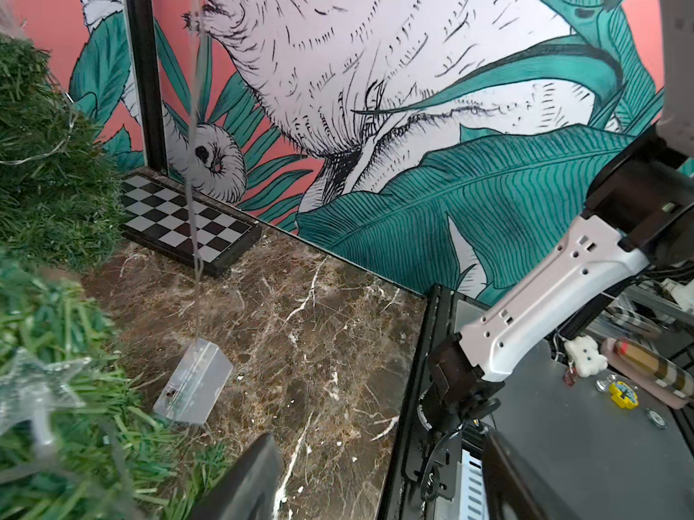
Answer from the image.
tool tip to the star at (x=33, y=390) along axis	0.5 inches
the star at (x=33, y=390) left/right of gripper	Left
